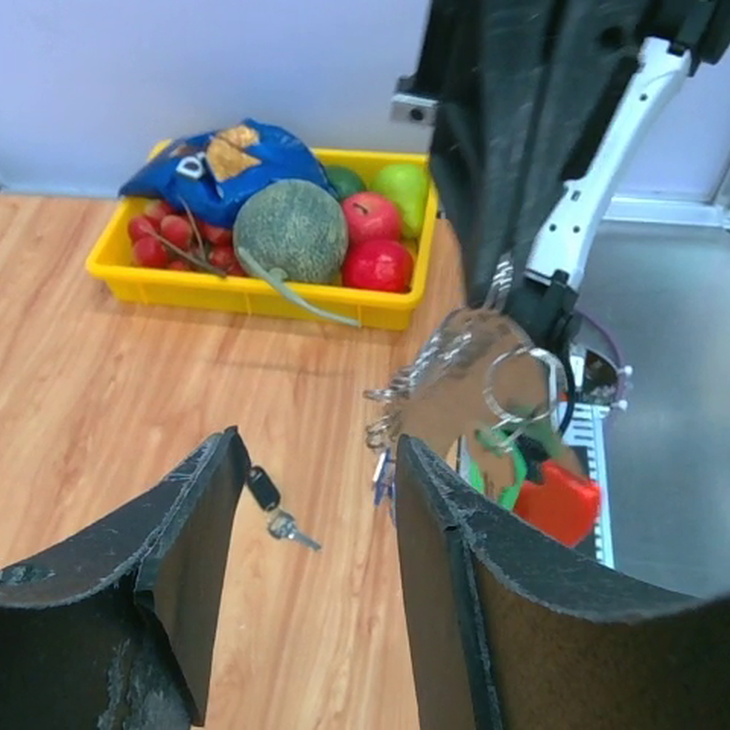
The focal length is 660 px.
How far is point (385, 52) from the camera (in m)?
0.74
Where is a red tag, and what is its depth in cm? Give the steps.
Position in the image: (555, 505)
Endpoints: (523, 484), (595, 521)
Size in pixels = √((595 − 523)² + (521 − 484)²) = 81 px
Actual size ≈ 2.5 cm
Distance from the camera = focal length × actual size / size in pixels = 660 × 2.5 / 81 = 20.4 cm
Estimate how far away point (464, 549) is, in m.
0.09
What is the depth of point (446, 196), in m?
0.23
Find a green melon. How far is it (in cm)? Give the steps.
Position in the image: (291, 227)
Endpoints: (241, 262), (346, 249)
Size in pixels = √((346 − 241)² + (262 − 249)²) = 106 px
Actual size ≈ 10.9 cm
Distance from the camera = focal length × actual size / size in pixels = 660 × 10.9 / 106 = 67.9 cm
